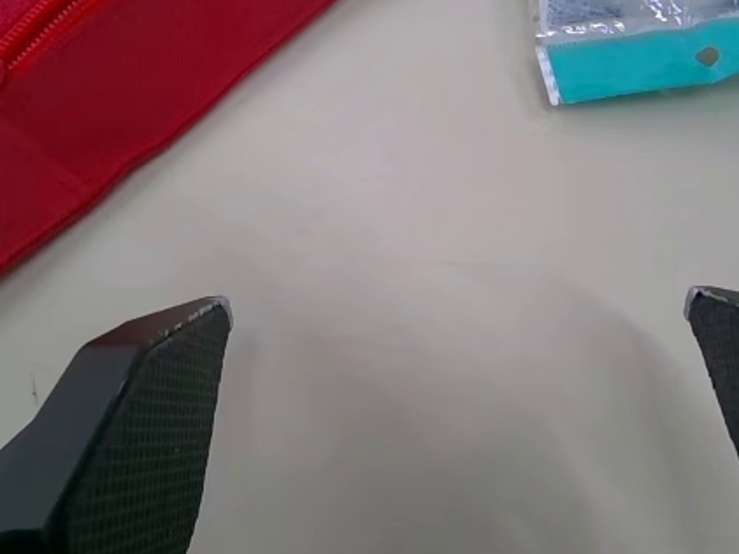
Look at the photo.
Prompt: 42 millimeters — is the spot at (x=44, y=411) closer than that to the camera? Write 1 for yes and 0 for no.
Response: 0

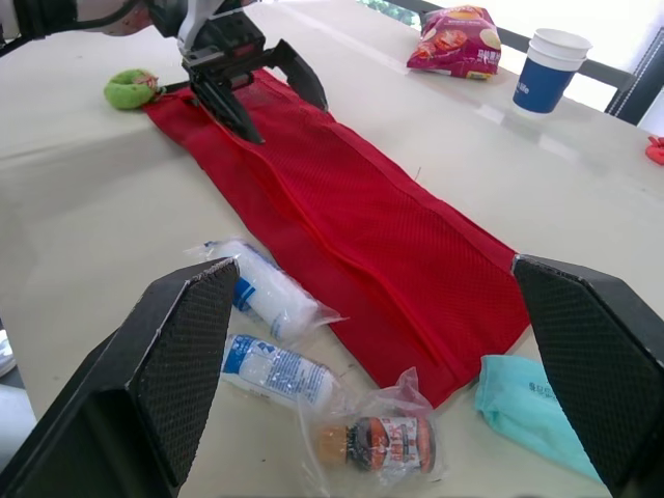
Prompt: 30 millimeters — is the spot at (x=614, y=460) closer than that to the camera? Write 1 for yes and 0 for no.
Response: 0

